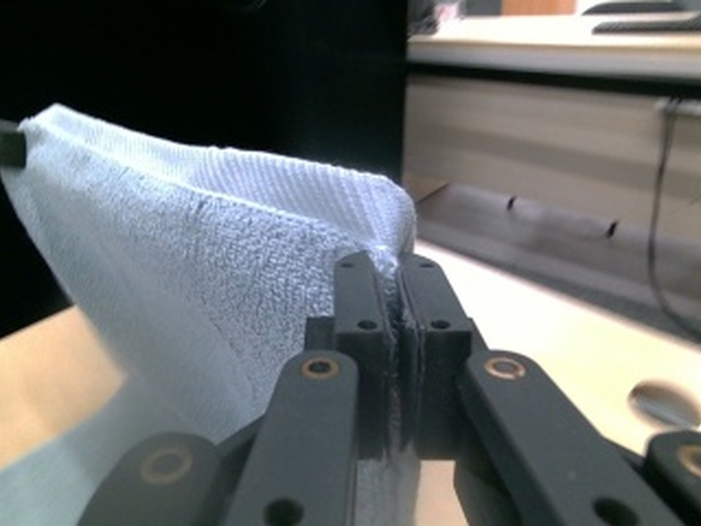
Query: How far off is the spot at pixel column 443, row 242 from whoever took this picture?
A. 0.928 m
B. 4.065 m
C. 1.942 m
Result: C
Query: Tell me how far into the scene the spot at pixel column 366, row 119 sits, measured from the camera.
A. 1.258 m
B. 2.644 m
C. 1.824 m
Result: A
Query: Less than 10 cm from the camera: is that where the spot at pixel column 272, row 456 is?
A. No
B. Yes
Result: B
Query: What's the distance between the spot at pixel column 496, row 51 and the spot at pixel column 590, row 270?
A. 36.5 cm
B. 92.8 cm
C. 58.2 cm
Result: B
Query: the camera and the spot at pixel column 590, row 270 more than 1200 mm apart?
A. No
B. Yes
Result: B
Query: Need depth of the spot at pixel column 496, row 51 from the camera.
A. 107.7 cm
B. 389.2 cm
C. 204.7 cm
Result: A
